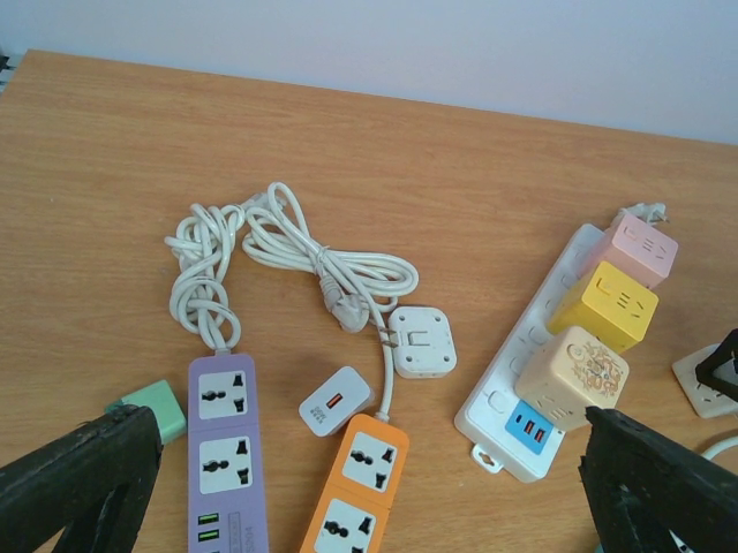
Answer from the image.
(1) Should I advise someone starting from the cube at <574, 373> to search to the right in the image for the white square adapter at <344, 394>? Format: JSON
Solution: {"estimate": "no"}
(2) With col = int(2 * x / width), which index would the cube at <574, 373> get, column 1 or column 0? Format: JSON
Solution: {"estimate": "column 1"}
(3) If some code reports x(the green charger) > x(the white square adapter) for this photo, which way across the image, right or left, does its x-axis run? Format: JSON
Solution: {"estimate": "left"}
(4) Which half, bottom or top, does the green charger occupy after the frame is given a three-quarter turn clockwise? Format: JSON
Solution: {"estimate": "bottom"}
